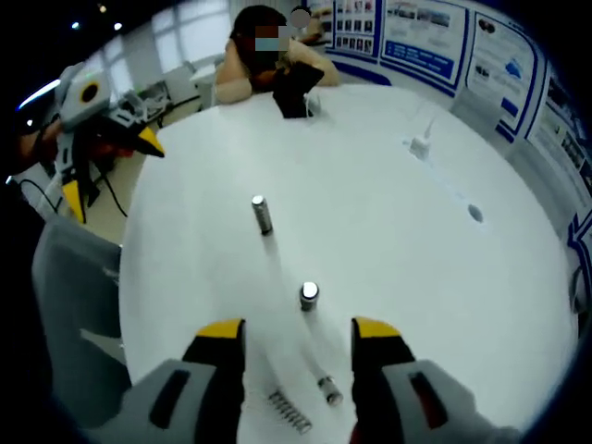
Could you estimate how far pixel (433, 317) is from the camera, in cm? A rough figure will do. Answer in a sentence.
The camera sees pixel (433, 317) at a depth of 16 centimeters.
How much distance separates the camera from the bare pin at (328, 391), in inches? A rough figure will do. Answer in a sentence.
The estimated depth of the bare pin at (328, 391) from the camera is 4 inches.
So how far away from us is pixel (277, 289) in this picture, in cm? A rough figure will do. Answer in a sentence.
In camera coordinates, pixel (277, 289) has a depth of 19 centimeters.
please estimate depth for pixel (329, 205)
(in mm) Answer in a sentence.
Pixel (329, 205) has a depth from the camera of 255 millimeters.
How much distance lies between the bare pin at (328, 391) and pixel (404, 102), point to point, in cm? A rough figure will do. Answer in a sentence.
The real-world distance between the bare pin at (328, 391) and pixel (404, 102) is approximately 84 centimeters.
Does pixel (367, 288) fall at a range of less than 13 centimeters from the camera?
No
